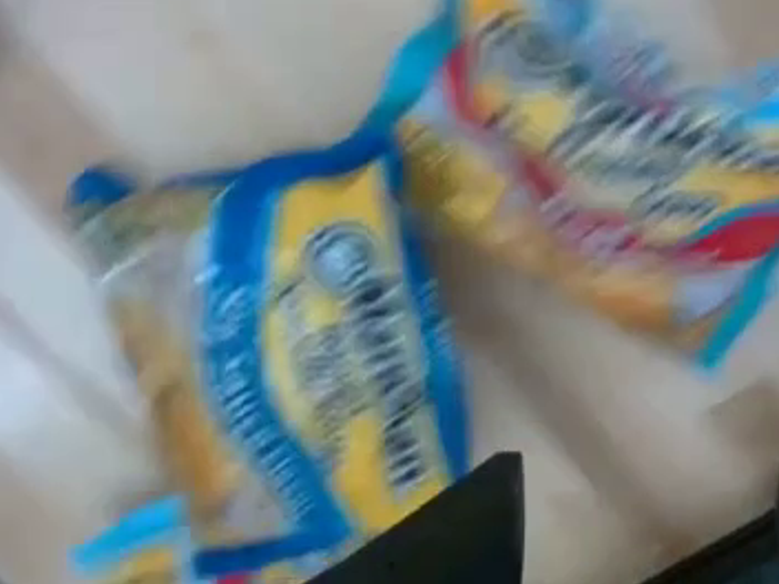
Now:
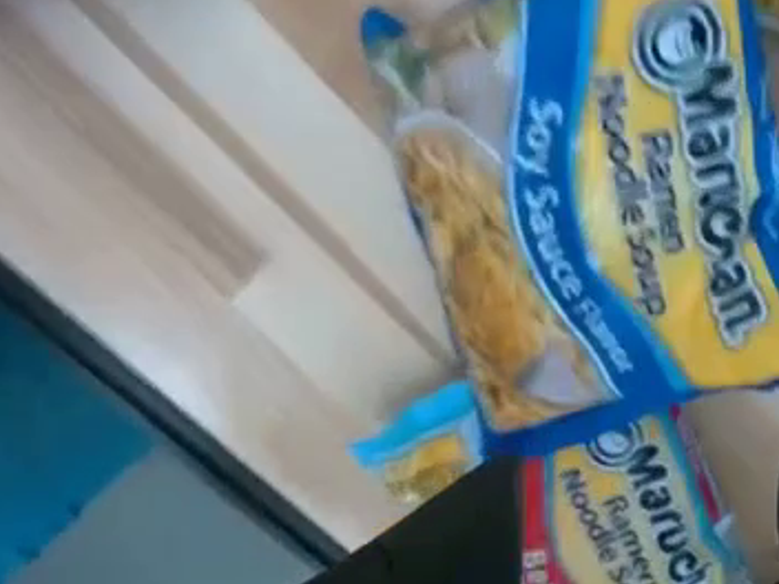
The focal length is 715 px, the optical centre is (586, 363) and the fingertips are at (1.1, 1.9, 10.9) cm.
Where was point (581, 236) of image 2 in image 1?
[269, 399]
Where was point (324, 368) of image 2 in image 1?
[45, 470]
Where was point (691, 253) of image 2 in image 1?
[365, 420]
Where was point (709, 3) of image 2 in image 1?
[368, 233]
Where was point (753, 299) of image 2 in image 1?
[419, 460]
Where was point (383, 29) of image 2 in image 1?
[98, 193]
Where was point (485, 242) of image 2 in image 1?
[187, 393]
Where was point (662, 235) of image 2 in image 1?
[339, 404]
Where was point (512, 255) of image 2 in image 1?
[208, 408]
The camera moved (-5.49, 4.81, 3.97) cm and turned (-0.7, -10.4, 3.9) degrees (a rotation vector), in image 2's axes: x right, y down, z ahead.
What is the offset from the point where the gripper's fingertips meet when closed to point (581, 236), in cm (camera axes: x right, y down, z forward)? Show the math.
In image 1: (269, 399)
Lens distortion: small
With the camera's turn undone = (269, 399) rotated by (0.7, 10.4, -3.9) degrees = (417, 404)
Parallax in y = 404 − 236 = 168 px
Pixels from centre = 404 − 363 = 41 px
Depth = (focal length × move down − pixels from centre × move ahead) / parallax = (715 × 4.81 − 41 × 3.97) / 168 = (3439.15 − 162.77) / 168 = 3276.38 / 168 = 19.5 cm
Right of the camera = (x − centre x) × depth / focal length = (581 − 586) × 19.5 / 715 = -0.1 cm
Down from the camera = (y − centre y) × depth / focal length = (236 − 363) × 19.5 / 715 = -3.5 cm
From the fingertips = (right, down, depth) − fingertips = (-0.1, -3.5, 19.5) − (1.1, 1.9, 10.9) = (-1.2, -5.4, 8.6) cm
Between the fingers? no
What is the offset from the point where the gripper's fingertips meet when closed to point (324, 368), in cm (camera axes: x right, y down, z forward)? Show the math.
In image 1: (45, 470)
Lens distortion: small
With the camera's turn undone = (45, 470) rotated by (0.7, 10.4, -3.9) degrees = (234, 479)
Parallax in y = 479 − 368 = 111 px
Pixels from centre = 479 − 363 = 116 px
Depth = (focal length × move down − pixels from centre × move ahead) / parallax = (715 × 4.81 − 116 × 3.97) / 111 = (3439.15 − 460.52) / 111 = 2978.63 / 111 = 26.8 cm
Right of the camera = (x − centre x) × depth / focal length = (324 − 586) × 26.8 / 715 = -9.8 cm
Down from the camera = (y − centre y) × depth / focal length = (368 − 363) × 26.8 / 715 = 0.2 cm
From the fingertips = (right, down, depth) − fingertips = (-9.8, 0.2, 26.8) − (1.1, 1.9, 10.9) = (-10.9, -1.7, 15.9) cm
Between the fingers? no
